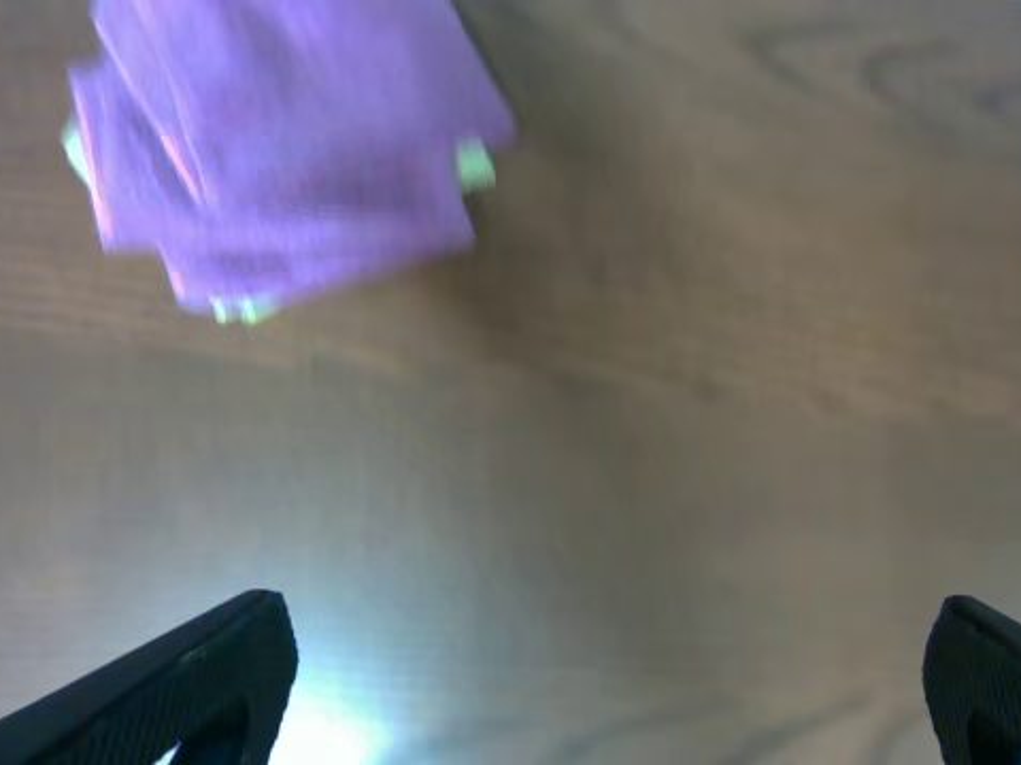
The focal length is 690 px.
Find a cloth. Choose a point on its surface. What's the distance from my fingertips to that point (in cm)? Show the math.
Where the fingertips would meet: pixel (595, 628), depth ≈ 9.5 cm
Cloth: pixel (292, 124), depth ≈ 29.3 cm
Ahead = object depth - fingertip depth = 29.3 - 9.5 = 19.8 cm
Right of the fingertips ≈ -13.1 cm
Down from the fingertips ≈ -14.5 cm
Distance = √(ahead² + right² + down²) = √(19.8² + (-13.1)² + (-14.5)²) = 27.8 cm
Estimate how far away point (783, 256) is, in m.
0.458
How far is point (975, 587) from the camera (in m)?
0.463
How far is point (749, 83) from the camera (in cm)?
47.0
